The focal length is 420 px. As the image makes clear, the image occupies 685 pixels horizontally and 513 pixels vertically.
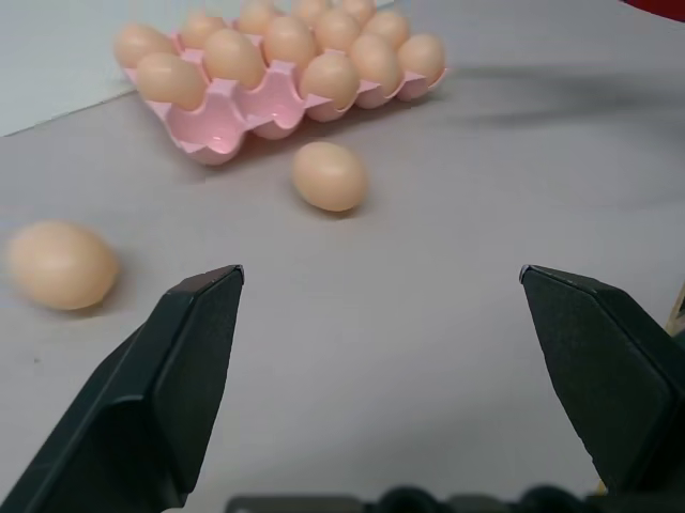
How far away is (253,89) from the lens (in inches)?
11.44

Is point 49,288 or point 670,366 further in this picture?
point 49,288

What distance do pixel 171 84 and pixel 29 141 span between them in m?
0.110

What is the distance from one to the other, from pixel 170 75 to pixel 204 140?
45 millimetres

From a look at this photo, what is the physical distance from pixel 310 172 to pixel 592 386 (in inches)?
7.81

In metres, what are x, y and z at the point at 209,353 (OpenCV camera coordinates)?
(-0.024, 0.017, 0.077)

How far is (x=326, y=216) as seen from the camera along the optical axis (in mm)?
259

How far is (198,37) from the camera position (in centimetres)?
29.9

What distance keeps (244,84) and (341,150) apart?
3.68 inches

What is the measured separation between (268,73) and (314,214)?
0.363ft

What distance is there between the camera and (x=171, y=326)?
0.223 feet

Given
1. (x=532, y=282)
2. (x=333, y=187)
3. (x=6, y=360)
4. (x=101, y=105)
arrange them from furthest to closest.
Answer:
(x=101, y=105), (x=333, y=187), (x=6, y=360), (x=532, y=282)

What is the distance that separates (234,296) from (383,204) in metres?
0.187

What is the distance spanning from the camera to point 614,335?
0.070m

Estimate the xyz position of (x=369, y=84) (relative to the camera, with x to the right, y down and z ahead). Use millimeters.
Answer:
(21, -130, 312)

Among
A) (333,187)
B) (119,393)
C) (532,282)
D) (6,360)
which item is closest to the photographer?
(119,393)

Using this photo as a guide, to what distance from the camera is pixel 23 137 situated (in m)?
0.283

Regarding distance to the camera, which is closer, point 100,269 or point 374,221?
point 100,269

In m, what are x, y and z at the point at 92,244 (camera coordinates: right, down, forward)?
(-0.116, -0.007, 0.195)

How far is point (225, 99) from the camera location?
26.9cm

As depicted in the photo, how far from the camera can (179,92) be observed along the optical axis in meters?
0.267

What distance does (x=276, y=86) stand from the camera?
292 millimetres

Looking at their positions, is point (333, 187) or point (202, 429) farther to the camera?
point (333, 187)
